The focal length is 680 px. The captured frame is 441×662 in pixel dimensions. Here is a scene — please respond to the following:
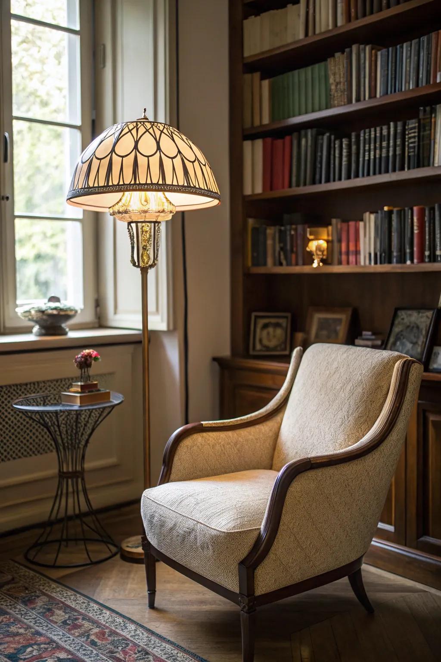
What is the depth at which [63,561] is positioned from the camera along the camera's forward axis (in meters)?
2.78

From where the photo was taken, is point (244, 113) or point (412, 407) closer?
point (412, 407)

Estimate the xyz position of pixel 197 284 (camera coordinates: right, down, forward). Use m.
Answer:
(-0.11, -0.23, 3.38)

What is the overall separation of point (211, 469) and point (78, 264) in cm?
162

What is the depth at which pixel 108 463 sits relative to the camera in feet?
11.1

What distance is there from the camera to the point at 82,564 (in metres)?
2.74

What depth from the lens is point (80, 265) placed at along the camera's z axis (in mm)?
3598

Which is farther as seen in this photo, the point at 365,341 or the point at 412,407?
the point at 365,341

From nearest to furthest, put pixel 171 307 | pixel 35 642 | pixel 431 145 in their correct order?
pixel 35 642
pixel 431 145
pixel 171 307

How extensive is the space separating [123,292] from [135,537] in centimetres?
125

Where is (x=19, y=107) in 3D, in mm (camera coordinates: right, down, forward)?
(-985, -1090, 3330)

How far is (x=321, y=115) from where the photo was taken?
3055 mm

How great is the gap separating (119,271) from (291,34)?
142cm

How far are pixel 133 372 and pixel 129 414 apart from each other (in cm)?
21

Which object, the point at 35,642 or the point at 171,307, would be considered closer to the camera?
the point at 35,642

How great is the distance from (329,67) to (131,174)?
1.33 meters

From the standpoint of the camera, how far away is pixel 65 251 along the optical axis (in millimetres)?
3568

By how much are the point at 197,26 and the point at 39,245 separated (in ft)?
4.34

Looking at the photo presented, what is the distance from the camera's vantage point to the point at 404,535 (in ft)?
8.82

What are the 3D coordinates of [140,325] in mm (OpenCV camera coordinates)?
(-403, -27, 3436)

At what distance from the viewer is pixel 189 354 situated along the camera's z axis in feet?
11.0

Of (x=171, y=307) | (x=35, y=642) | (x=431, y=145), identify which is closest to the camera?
(x=35, y=642)

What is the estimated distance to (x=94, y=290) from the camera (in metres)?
3.65
